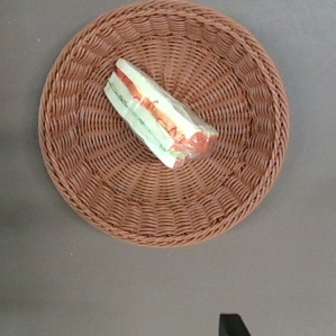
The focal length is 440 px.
- What's the minimum gripper opening that fits around the round reddish-brown wicker basket located at (244, 190)?
- 11.5 inches.
- What's the minimum gripper opening that fits around the sandwich located at (160, 112)?
- 2.2 inches.
- From the camera, how far is the round reddish-brown wicker basket located at (244, 190)?
- 21.2 inches.
